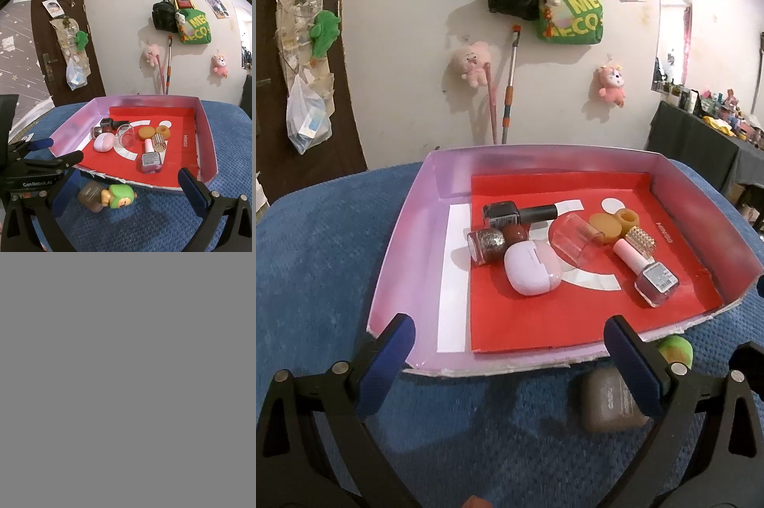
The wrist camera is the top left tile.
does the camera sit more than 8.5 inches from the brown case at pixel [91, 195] no
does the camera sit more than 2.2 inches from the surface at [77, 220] yes
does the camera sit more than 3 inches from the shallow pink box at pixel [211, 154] yes
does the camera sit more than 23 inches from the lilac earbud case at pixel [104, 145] no
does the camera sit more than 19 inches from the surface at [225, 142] no
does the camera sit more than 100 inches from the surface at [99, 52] no
